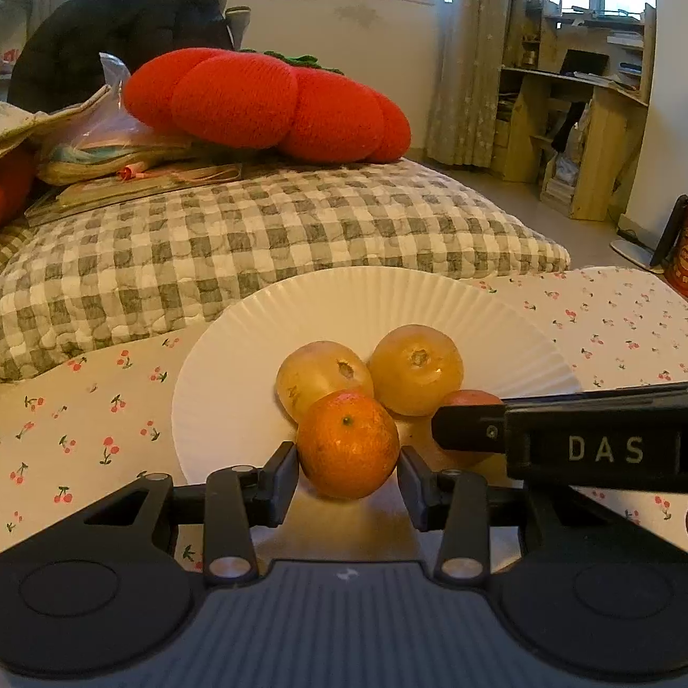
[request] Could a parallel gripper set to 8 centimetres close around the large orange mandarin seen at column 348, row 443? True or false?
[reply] True
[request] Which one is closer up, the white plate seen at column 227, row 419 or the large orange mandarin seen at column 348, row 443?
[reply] The large orange mandarin, I think.
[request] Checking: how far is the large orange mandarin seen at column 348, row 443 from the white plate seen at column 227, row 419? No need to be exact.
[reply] I get 8 centimetres.
